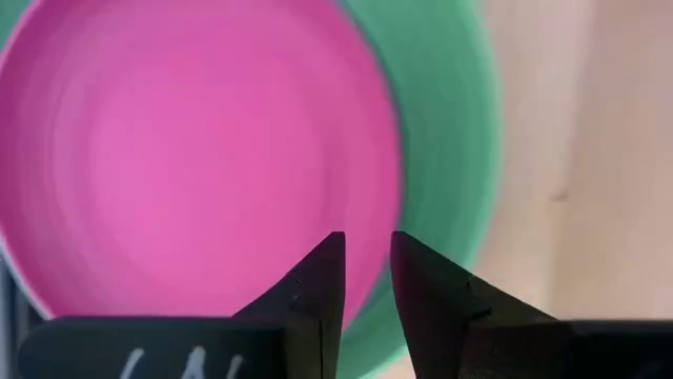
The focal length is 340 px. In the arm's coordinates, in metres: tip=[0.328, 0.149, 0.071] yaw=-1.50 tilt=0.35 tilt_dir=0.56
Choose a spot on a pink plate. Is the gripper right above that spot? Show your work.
Pink plate: pixel (200, 133)
Going straight down, the gripper lands at: (380, 226)
Error right in the image: about -0.091 m
Error up in the image: about 0.048 m
Image right, in the arm's axes = (cos(yaw), sin(yaw)) = (cos(-1.50), sin(-1.50)) = (0.071, -0.997)
Image up, in the arm's axes = (-sin(yaw), cos(yaw)) = (0.997, 0.071)
Move = error right * image right + error up * image up = -0.091 * (0.071, -0.997) + 0.048 * (0.997, 0.071) = (0.041, 0.094) m
Goal = tip + move = (0.328, 0.149) + (0.041, 0.094) = (0.369, 0.243) m
Length of the move = sqrt(0.041^2 + 0.094^2) = 0.103 m
Lined up (within 0.02 m)? 0.103 >= 0.02, so no
